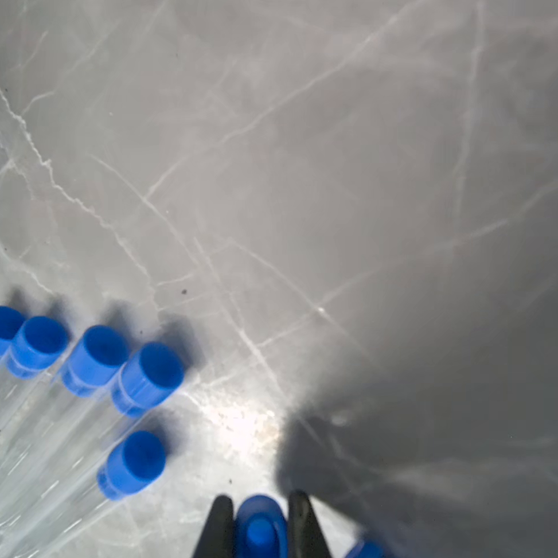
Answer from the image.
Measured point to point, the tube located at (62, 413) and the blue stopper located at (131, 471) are 5 cm apart.
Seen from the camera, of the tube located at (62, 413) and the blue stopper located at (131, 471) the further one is the tube.
